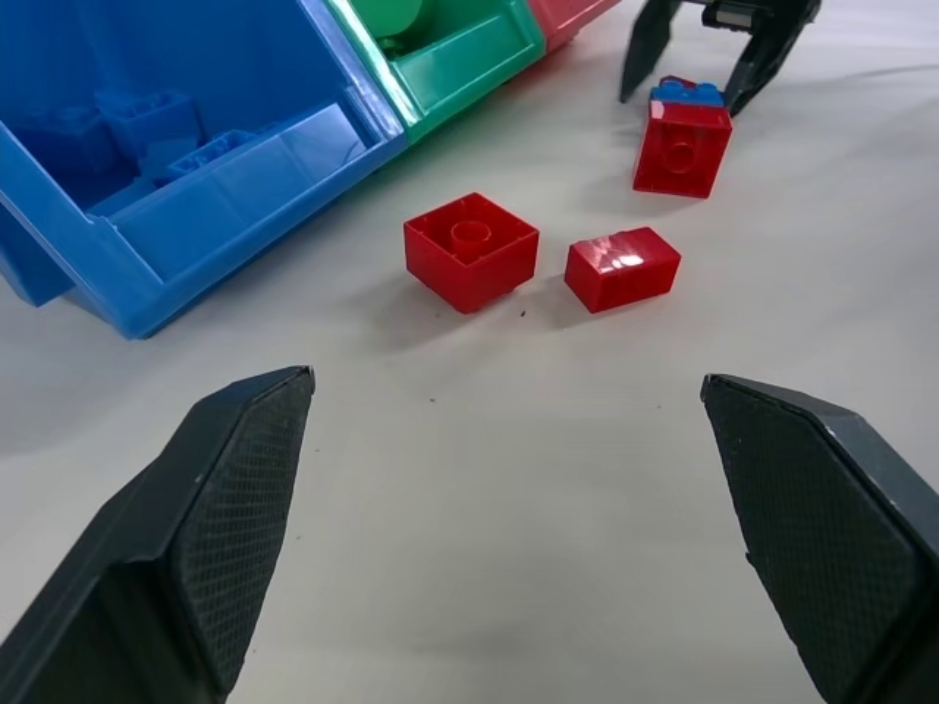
Ignoring horizontal offset, is the small red studded plastic brick seen at (471, 250) down or up from the blue brick seen at (706, 94) in the frame? Answer: Down
Toward the blue brick seen at (706, 94): must the small red studded plastic brick seen at (471, 250) shift left or right in the frame? Answer: Right
Is the small red studded plastic brick seen at (471, 250) skinnier than 1 inch? (yes/no) Answer: No
